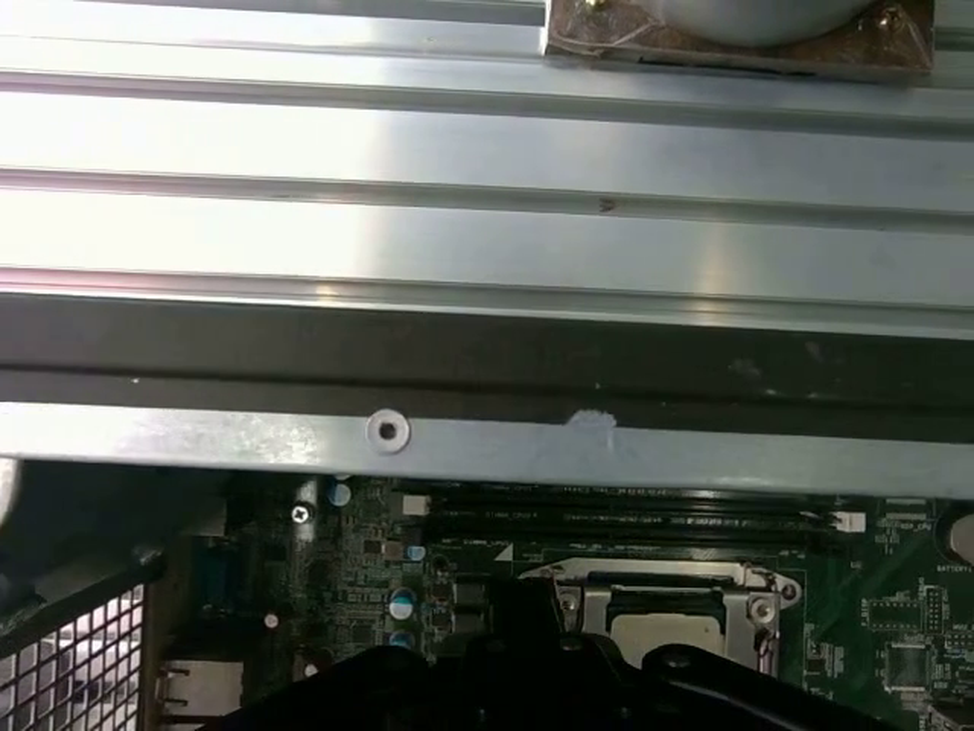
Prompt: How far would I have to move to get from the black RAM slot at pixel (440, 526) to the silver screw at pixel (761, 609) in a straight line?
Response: They're about 11.7 cm apart.

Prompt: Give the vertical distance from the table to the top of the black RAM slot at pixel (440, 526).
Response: Its top is 3.4 cm up.

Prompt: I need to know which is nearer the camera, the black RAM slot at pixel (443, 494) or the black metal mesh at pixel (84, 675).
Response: It's the black metal mesh.

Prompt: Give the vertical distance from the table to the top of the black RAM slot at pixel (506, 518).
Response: Its top is 3.1 cm up.

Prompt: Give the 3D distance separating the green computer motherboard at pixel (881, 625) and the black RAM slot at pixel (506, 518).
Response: It's about 14.3 cm.

